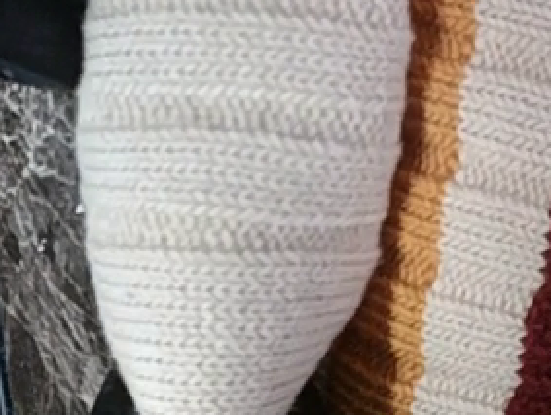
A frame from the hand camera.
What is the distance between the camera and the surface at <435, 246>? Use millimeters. About 68 millimeters from the camera.
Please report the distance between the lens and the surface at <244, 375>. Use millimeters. I'd estimate 65 millimeters.
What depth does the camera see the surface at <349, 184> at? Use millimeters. Depth: 64 millimeters.
